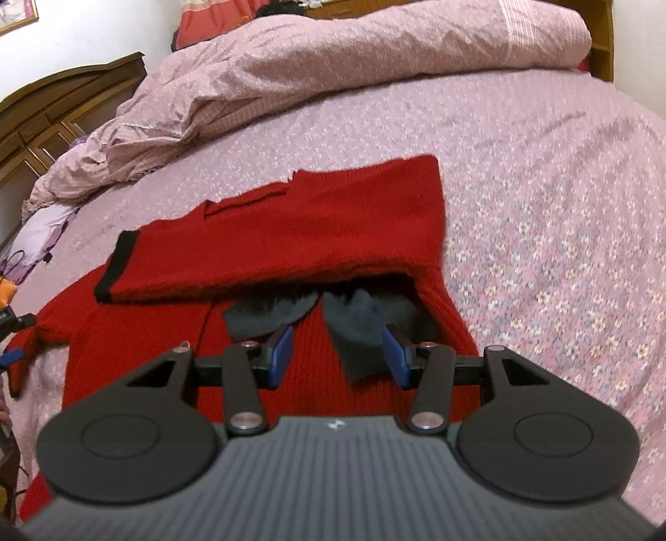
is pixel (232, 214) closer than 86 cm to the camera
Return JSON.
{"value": true}
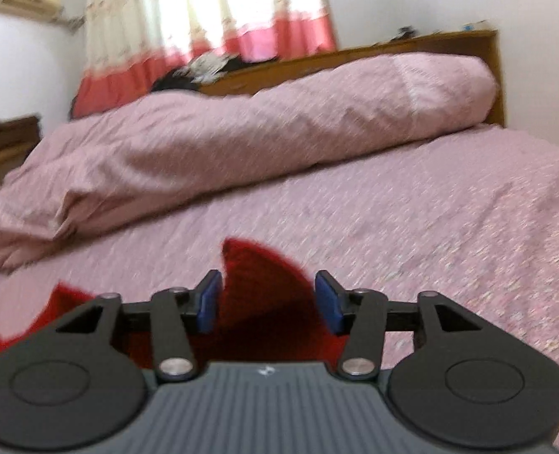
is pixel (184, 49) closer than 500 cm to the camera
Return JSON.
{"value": true}
